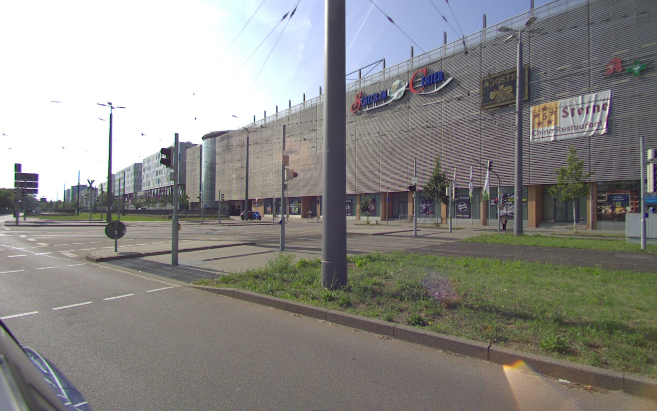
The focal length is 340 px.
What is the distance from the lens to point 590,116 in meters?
33.3

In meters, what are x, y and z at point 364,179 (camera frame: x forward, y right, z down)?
(56.88, 6.93, -3.96)

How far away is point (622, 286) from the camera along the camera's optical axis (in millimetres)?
6909

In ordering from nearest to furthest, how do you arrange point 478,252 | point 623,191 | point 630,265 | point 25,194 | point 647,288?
1. point 647,288
2. point 630,265
3. point 478,252
4. point 623,191
5. point 25,194

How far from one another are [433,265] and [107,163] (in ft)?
126

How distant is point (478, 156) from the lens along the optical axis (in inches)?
1643

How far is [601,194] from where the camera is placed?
108ft

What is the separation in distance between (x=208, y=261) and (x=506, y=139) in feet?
128

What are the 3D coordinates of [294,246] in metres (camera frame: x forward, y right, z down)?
(15.32, -1.32, 1.81)

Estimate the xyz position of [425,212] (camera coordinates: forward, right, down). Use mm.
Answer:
(48028, 14342, 1175)

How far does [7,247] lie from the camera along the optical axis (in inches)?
567

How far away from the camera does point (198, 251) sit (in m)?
12.3

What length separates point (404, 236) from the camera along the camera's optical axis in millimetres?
21769

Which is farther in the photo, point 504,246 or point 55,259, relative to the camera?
point 504,246

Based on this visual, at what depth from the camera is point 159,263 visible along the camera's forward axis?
978cm

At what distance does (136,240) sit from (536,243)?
20187 millimetres

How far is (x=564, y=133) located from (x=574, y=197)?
10.4 meters

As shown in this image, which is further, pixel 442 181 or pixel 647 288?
pixel 442 181

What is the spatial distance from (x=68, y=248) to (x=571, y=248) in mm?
21048

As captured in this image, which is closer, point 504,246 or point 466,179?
point 504,246

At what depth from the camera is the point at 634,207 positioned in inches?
1226

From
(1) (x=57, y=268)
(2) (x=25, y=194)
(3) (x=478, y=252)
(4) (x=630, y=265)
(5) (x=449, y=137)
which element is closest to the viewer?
(1) (x=57, y=268)

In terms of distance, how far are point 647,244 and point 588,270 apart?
1096 centimetres
